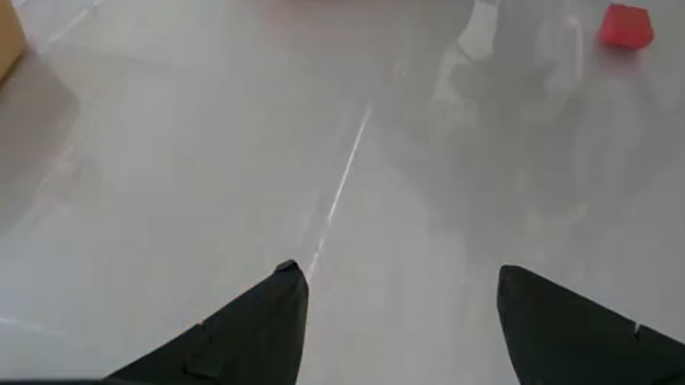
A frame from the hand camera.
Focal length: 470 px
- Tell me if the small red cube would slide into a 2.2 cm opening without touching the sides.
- No
